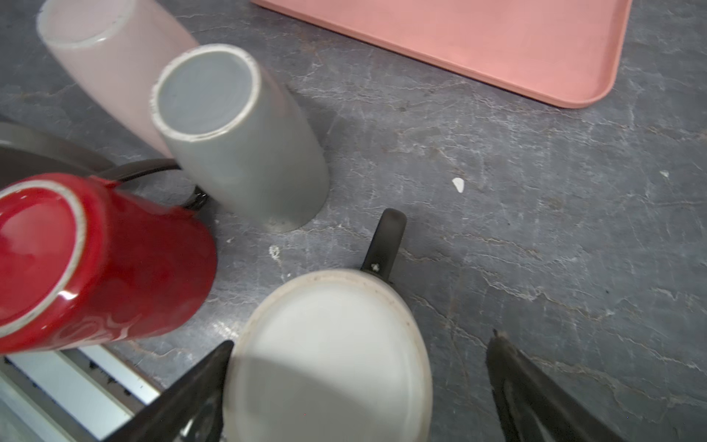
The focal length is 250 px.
- Give me the position of the grey glazed mug, taking the gripper's closed fingertip point as the reference, in millimetres along the camera axes (x forward, y left, z up).
= (15, 57, 87)
